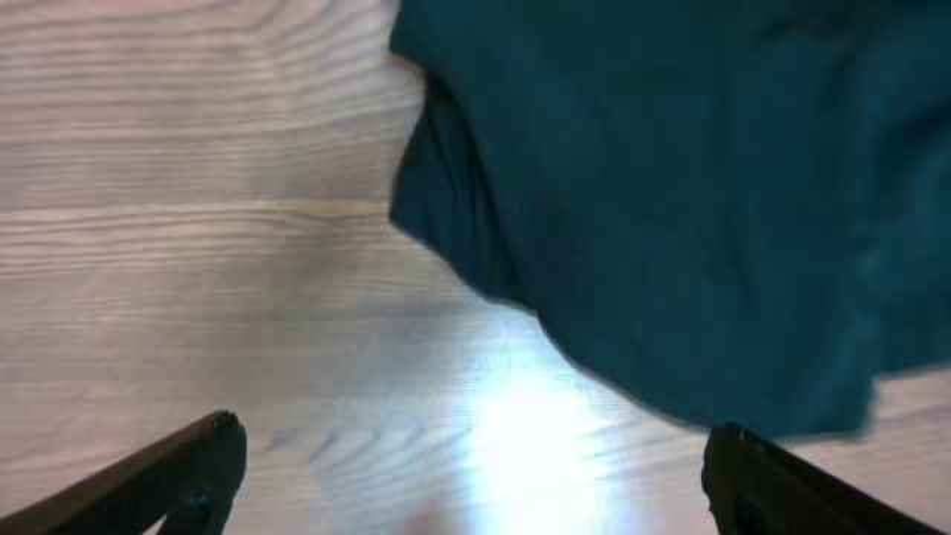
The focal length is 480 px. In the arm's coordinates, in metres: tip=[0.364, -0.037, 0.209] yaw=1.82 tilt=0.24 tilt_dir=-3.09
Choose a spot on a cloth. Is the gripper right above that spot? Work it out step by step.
Cloth: pixel (675, 177)
Spot straight below the gripper: (460, 250)
Gap right in the picture ≈ 0.120 m
Gap up in the picture ≈ 0.047 m
Picture right, in the arm's axes = (cos(yaw), sin(yaw)) = (cos(1.82), sin(1.82)) = (-0.247, 0.969)
Picture up, in the arm's axes = (-sin(yaw), cos(yaw)) = (-0.969, -0.247)
Move = gap right × picture right + gap up × picture up = 0.120 × (-0.247, 0.969) + 0.047 × (-0.969, -0.247) = (-0.075, 0.105) m
Target = tip + move = (0.364, -0.037) + (-0.075, 0.105) = (0.289, 0.068) m
Length of the move = √((-0.075)² + 0.105²) = 0.129 m
Lined up (within 0.02 m)? 0.129 ≥ 0.02, so no
